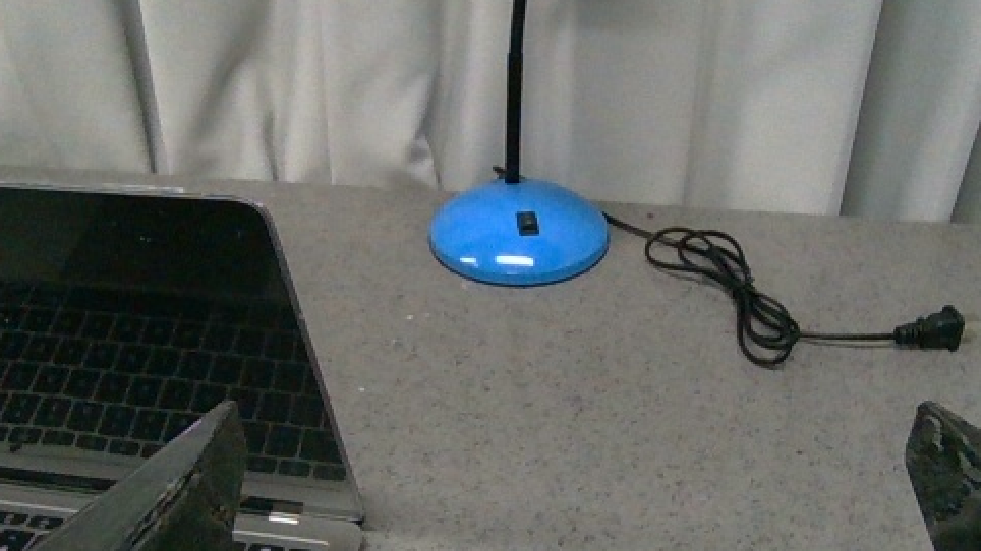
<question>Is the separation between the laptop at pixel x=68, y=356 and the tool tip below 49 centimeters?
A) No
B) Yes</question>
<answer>B</answer>
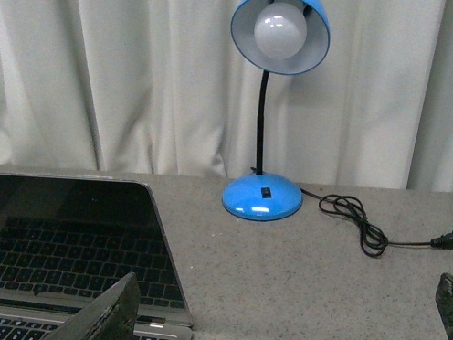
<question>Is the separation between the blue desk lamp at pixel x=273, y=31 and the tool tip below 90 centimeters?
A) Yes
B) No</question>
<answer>A</answer>
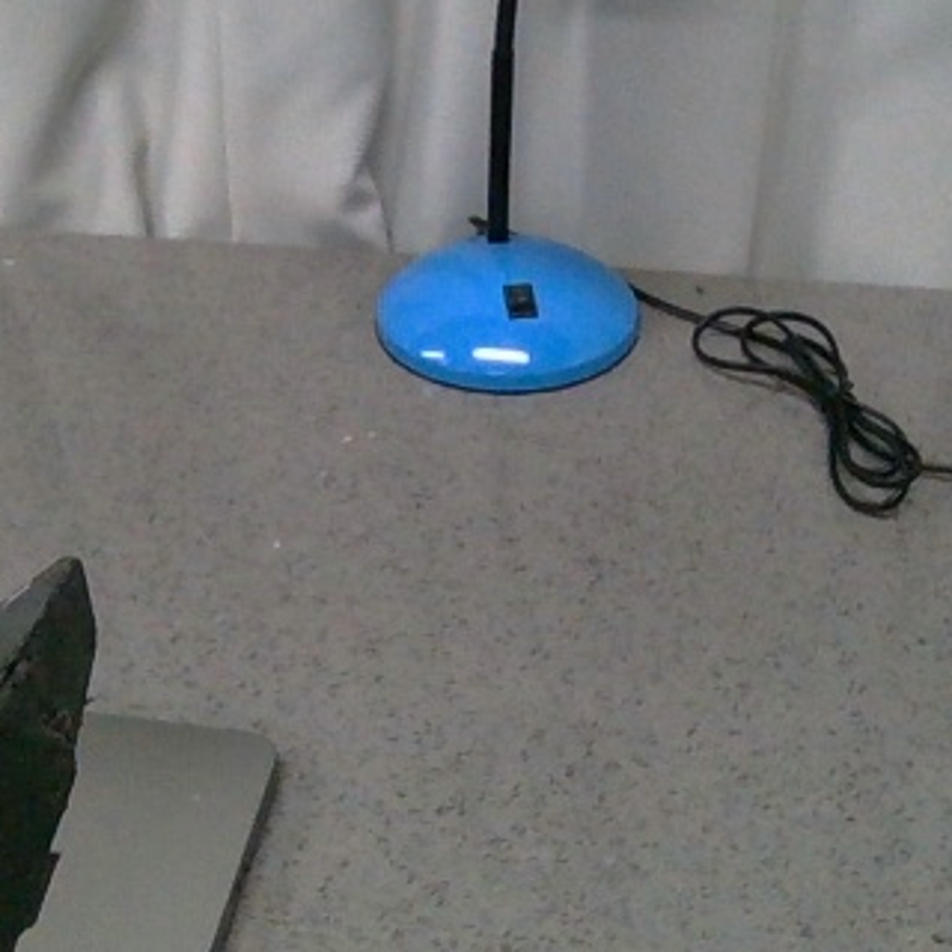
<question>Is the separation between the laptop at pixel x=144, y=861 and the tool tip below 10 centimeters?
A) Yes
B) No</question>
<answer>B</answer>
